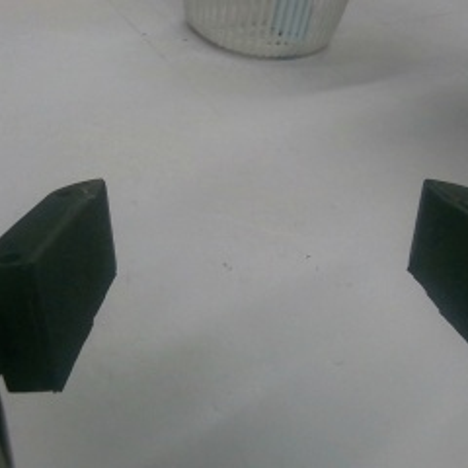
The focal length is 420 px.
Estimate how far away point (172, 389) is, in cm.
14.8
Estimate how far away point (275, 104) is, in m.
0.278
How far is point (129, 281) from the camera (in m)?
0.172
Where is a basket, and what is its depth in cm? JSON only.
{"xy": [264, 22], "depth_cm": 29.2}
